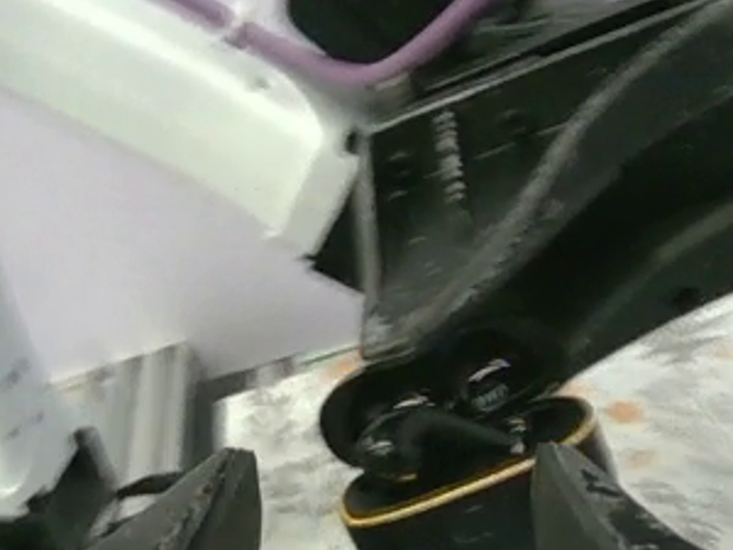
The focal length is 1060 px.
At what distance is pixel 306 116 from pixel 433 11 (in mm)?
62

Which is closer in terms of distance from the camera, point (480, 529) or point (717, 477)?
point (480, 529)

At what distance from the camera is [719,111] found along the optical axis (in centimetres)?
25.3

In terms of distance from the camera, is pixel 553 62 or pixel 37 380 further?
pixel 37 380

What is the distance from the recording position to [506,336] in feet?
0.717

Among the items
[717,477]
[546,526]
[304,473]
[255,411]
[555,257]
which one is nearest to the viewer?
[546,526]

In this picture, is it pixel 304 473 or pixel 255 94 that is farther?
pixel 304 473

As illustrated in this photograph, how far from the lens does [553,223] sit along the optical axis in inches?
9.09

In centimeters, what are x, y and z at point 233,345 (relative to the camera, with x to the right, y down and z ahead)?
(-11.2, 6.1, 90.1)

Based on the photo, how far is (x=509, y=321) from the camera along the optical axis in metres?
0.221

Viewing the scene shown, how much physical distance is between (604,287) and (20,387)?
349 millimetres

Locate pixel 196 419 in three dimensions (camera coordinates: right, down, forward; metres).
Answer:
(-0.131, 0.113, 0.820)

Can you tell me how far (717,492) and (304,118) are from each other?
357mm

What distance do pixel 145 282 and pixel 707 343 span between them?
0.443 metres

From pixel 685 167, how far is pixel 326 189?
0.144 metres

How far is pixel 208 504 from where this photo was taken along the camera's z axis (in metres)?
0.118

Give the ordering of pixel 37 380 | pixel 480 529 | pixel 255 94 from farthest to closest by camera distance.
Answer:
1. pixel 37 380
2. pixel 255 94
3. pixel 480 529

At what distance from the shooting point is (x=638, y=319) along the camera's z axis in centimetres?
25.2

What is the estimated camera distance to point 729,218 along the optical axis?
258mm

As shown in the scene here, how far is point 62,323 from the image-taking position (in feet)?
2.891

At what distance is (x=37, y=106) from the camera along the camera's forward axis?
38.4cm

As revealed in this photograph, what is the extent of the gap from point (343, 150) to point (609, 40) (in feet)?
0.427

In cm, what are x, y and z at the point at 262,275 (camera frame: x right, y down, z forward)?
(-8.4, 0.1, 87.0)
